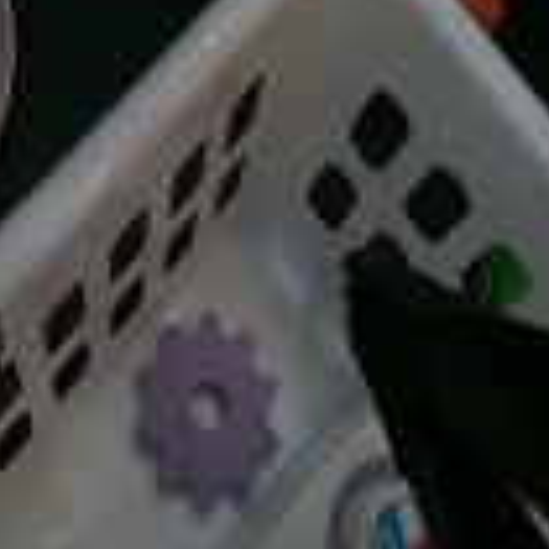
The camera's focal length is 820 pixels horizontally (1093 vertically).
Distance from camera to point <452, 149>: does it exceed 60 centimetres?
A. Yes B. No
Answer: B.
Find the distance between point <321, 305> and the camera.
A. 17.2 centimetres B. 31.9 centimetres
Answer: B.
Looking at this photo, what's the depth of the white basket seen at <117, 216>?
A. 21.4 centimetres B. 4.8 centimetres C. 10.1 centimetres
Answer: A.
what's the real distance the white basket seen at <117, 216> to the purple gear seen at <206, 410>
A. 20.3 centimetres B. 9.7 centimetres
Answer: B.
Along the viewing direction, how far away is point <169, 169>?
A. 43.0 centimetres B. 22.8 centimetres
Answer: B.
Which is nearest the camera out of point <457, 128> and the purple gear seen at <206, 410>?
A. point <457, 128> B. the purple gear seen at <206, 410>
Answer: A.
